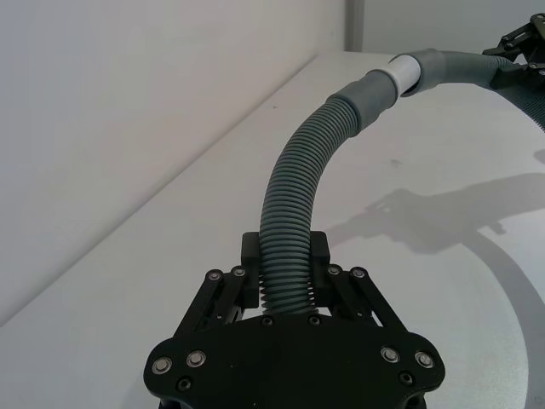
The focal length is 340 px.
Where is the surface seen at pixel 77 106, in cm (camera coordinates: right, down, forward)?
(-19.1, -9.7, 32.5)

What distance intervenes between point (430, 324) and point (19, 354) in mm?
357

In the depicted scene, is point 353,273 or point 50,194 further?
point 50,194

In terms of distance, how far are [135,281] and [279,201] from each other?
0.241m

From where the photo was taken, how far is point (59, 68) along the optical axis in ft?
0.982

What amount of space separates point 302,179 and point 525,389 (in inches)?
9.57

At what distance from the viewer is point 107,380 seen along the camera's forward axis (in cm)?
26.5

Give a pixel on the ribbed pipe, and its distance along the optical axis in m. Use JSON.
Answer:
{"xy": [284, 196], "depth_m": 0.160}

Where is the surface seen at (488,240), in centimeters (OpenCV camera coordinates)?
(23.1, 3.7, 35.4)

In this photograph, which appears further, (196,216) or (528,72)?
(196,216)

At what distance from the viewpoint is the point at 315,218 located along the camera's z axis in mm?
403

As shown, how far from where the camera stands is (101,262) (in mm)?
360

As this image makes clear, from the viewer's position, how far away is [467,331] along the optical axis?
283mm

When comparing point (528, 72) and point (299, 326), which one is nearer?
point (299, 326)

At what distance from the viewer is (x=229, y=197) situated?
43.6 cm

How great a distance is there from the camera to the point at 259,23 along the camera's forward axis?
1.911 ft

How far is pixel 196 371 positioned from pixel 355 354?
0.049 metres

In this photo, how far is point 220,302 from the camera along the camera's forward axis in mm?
135
